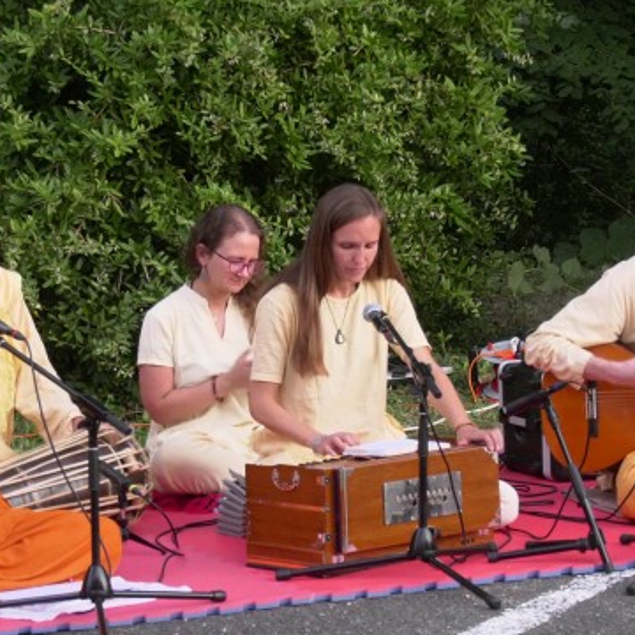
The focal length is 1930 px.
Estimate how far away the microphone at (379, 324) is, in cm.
652.0
